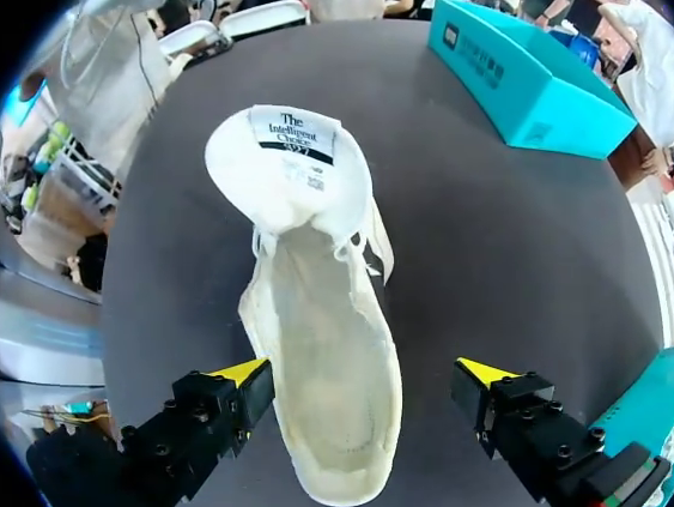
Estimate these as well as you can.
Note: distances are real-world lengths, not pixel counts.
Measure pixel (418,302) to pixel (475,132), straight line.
0.263 m

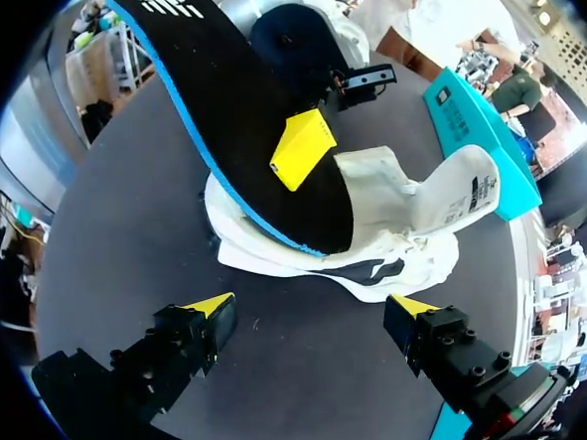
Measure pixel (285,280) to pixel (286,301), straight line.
0.021 m

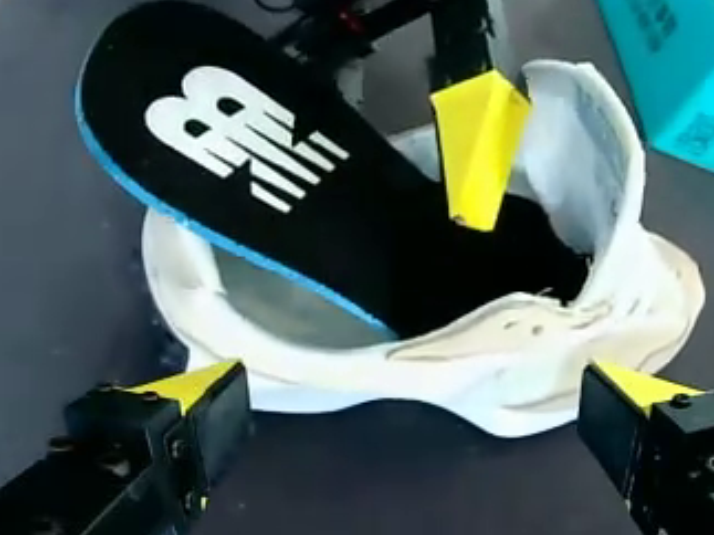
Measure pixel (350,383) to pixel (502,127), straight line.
0.091 m

